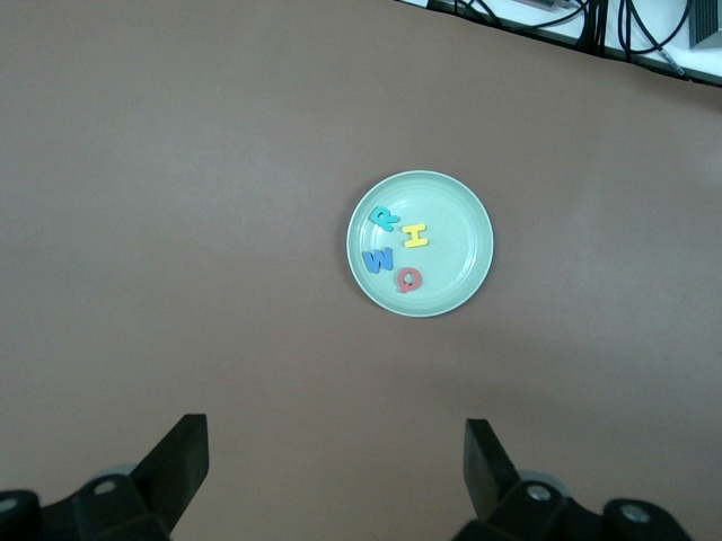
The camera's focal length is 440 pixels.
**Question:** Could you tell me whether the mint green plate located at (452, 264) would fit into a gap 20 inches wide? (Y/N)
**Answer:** Y

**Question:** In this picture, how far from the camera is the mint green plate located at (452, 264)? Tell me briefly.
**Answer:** Approximately 24.3 inches.

